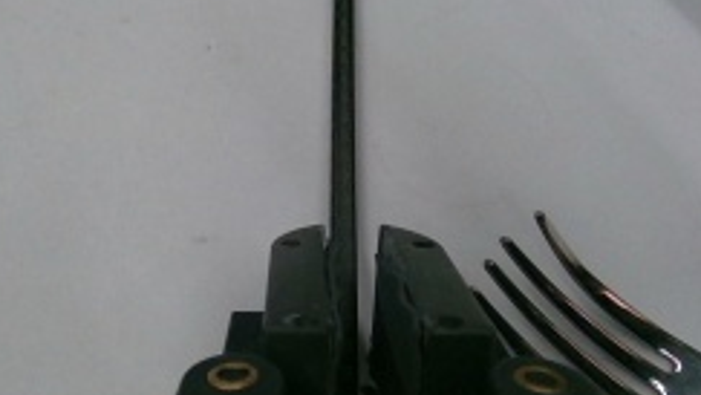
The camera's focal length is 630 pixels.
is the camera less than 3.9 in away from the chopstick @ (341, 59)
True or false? false
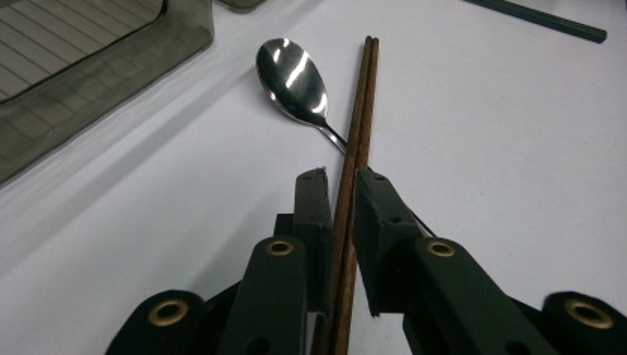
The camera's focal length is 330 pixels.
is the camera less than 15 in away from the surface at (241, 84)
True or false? true
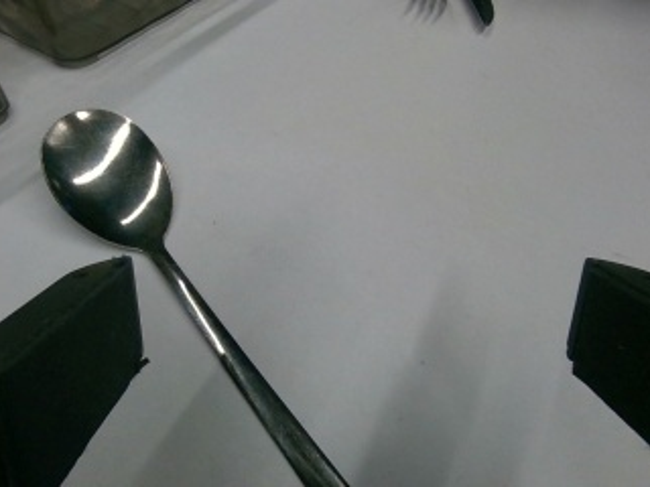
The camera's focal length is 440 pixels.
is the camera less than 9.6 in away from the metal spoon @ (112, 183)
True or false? true
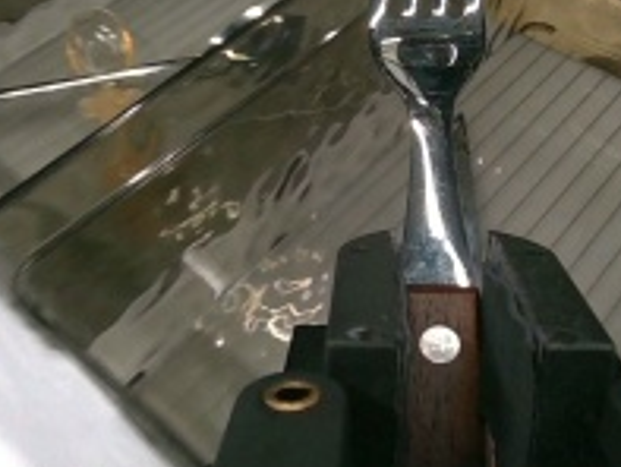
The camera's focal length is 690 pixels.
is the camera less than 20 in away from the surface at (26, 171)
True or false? true
